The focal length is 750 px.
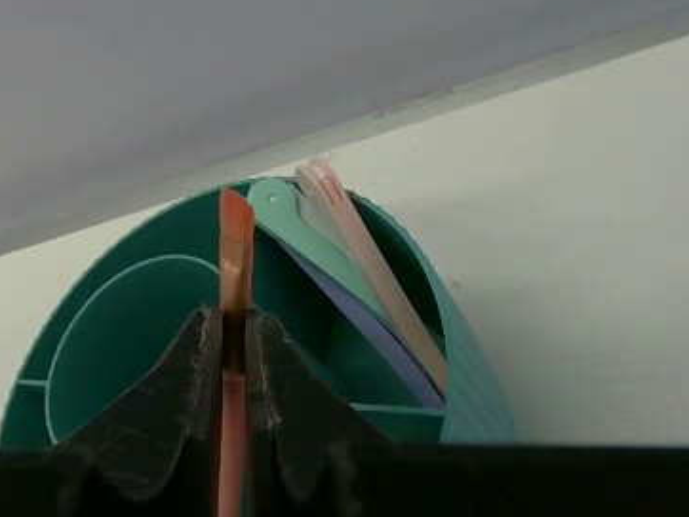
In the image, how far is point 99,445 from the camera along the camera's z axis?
0.262 ft

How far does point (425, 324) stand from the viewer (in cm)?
22.0

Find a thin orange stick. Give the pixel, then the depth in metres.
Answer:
(235, 249), 0.140 metres

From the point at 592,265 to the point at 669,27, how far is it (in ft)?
0.422

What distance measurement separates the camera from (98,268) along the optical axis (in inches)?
9.84

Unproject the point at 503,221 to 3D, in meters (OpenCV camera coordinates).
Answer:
(0.062, -0.015, 0.312)

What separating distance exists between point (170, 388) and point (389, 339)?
0.424ft

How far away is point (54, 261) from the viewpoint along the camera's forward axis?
422mm

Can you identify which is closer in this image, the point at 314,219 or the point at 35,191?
the point at 314,219

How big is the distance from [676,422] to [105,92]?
0.997 ft

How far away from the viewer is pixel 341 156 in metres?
0.369

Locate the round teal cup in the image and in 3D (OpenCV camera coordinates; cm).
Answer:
(478,388), at (3.2, 3.2, 19.1)

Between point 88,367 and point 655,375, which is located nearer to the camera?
point 88,367

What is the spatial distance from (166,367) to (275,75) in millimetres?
297

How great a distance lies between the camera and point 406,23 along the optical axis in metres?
0.360

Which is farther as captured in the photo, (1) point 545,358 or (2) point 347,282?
(1) point 545,358

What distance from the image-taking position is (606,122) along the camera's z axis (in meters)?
0.317

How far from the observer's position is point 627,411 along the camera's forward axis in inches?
10.06

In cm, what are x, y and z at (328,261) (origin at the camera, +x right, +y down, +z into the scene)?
(-0.5, 0.1, 22.4)
